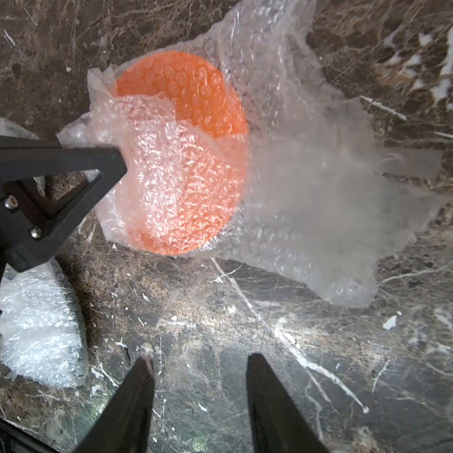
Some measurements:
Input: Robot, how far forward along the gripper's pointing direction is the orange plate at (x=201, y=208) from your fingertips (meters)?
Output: 0.110
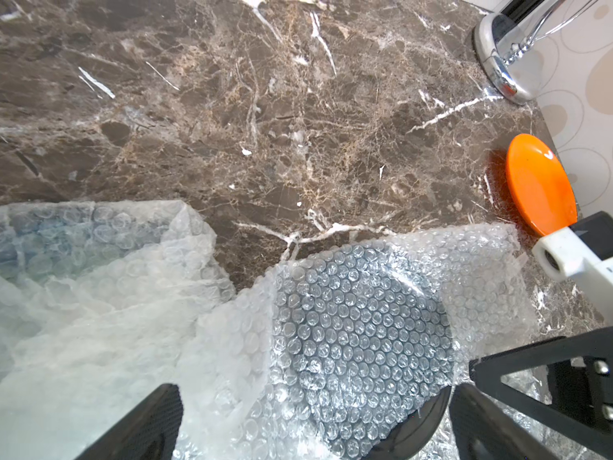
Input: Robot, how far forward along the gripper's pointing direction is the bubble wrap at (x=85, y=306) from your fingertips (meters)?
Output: 0.040
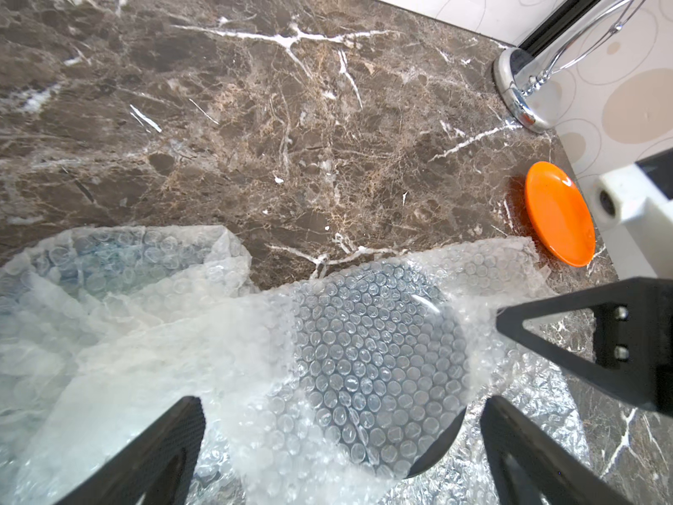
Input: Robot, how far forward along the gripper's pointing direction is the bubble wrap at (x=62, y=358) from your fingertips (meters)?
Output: 0.034
